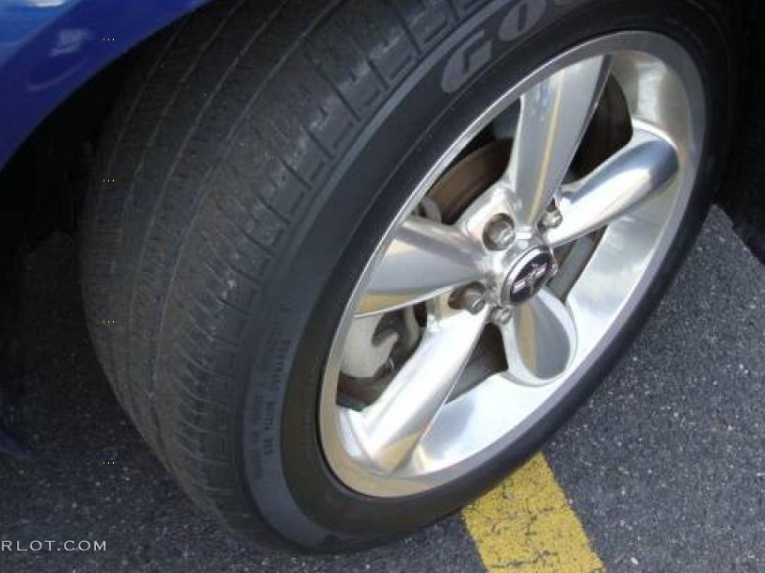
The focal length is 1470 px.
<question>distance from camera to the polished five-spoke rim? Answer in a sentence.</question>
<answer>As far as I can tell, the polished five-spoke rim is 1.37 m from the camera.</answer>
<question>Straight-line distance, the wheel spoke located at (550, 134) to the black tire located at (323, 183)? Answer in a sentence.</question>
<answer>The distance of the wheel spoke located at (550, 134) from the black tire located at (323, 183) is about 0.27 m.</answer>
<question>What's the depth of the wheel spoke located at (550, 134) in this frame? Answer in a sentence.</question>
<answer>The wheel spoke located at (550, 134) appears at a camera distance of 1.30 m.</answer>
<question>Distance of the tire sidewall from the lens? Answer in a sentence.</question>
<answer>The distance from the camera to the tire sidewall comes out to 1.15 m.</answer>
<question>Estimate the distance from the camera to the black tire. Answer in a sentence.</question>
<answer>From the lens, the black tire is about 1.11 m away.</answer>
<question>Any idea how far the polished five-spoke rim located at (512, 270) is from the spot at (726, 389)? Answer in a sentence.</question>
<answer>As the crow flies, the polished five-spoke rim located at (512, 270) to the spot at (726, 389) is 0.46 m.</answer>
